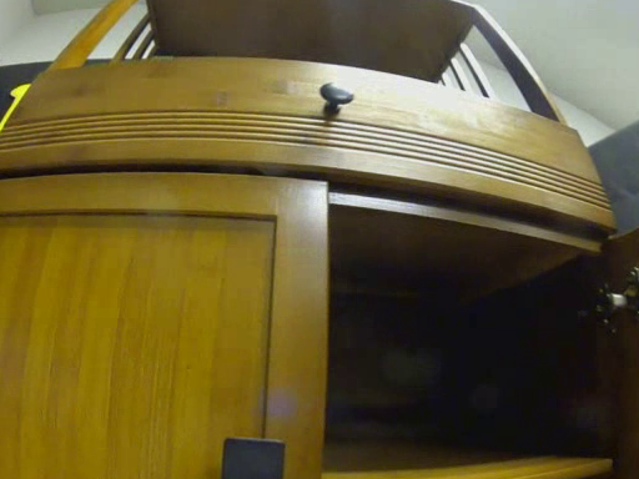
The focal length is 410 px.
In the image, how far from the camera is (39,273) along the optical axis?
214mm

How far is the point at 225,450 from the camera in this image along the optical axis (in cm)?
16.0

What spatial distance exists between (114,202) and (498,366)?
487mm

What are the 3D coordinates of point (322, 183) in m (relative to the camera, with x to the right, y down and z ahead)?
(0.003, -0.045, 0.279)

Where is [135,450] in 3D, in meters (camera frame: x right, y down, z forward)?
(-0.104, 0.133, 0.178)

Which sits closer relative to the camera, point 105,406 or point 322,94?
point 105,406

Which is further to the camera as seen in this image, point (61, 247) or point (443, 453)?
point (443, 453)

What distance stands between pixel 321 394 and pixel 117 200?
7.73 inches

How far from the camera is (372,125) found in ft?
1.033

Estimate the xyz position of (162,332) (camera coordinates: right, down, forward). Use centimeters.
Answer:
(-9.2, 6.0, 21.5)

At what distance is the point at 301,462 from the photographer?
0.194m

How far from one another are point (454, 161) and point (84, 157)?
28.7 cm

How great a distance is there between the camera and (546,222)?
12.50 inches

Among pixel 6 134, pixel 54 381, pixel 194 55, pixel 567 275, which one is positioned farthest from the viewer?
pixel 194 55

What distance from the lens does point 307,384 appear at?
215 mm

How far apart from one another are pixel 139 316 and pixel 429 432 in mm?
535

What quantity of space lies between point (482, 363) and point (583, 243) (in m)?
0.273

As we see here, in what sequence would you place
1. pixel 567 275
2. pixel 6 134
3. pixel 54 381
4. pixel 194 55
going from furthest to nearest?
pixel 194 55 → pixel 567 275 → pixel 6 134 → pixel 54 381

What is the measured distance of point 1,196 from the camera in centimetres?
23.1

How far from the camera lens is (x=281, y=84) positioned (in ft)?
1.065

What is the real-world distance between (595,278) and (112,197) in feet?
1.376

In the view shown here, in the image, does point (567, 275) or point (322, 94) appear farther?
point (567, 275)

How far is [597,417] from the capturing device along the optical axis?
0.885 feet
